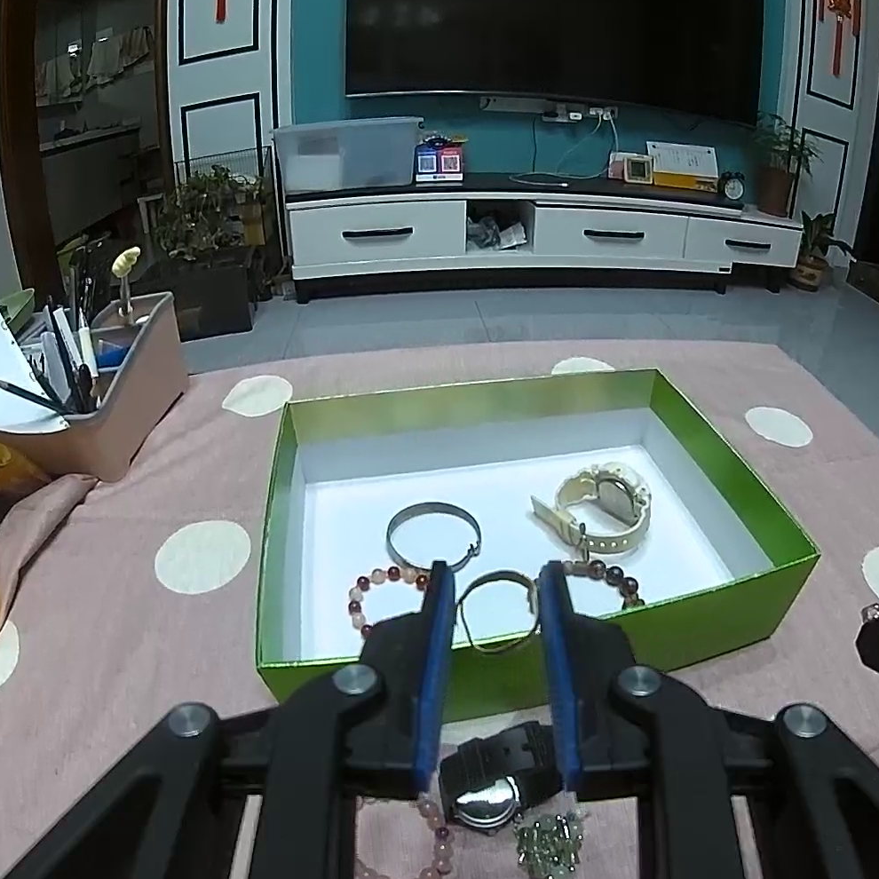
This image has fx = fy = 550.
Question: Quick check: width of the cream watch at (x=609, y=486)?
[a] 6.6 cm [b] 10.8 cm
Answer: a

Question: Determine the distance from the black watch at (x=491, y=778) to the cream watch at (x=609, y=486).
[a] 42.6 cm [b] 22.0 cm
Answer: b

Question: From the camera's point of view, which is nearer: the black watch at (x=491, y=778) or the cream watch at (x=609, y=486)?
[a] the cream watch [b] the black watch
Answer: b

